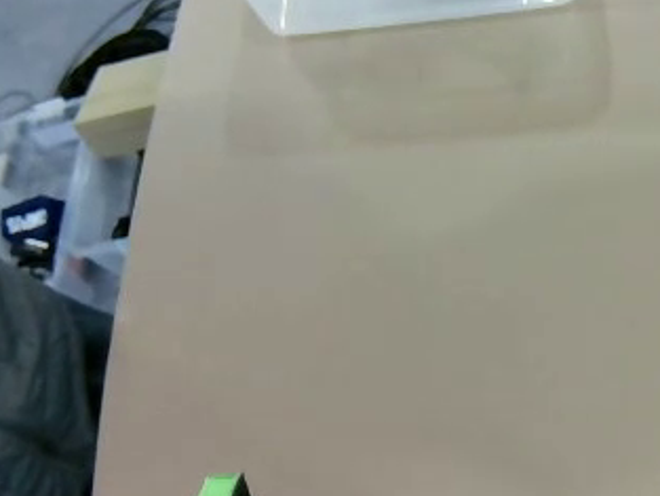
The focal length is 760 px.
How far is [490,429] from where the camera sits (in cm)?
49.4

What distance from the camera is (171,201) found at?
663 mm

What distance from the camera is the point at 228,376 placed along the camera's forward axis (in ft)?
1.87

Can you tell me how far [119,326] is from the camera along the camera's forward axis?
623 mm

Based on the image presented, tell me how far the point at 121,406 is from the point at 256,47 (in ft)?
1.16

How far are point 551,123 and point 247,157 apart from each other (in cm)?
25.8

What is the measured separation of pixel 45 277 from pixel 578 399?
1.60 m

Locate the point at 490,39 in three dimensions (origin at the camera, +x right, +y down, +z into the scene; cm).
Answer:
(13.6, -18.3, 64.3)

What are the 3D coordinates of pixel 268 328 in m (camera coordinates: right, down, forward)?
(-0.047, 0.060, 0.579)

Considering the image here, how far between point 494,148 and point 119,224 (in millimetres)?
1332

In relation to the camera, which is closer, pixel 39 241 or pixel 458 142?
pixel 458 142

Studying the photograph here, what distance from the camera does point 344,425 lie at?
52.7 centimetres

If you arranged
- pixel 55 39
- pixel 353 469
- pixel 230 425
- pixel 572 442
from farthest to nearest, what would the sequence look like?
1. pixel 55 39
2. pixel 230 425
3. pixel 353 469
4. pixel 572 442

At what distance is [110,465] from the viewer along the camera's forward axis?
567mm

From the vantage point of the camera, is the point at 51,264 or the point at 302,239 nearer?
the point at 302,239

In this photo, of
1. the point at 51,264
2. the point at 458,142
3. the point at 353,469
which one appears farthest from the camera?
the point at 51,264

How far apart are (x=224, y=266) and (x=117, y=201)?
1.31 m

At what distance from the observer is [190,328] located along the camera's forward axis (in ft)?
1.97

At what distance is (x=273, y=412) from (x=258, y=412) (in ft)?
0.04

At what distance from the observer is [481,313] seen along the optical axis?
533 millimetres

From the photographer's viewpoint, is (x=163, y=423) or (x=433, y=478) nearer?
(x=433, y=478)

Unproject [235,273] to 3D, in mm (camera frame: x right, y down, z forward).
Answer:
(-76, 20, 610)

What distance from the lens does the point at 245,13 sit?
0.75 m
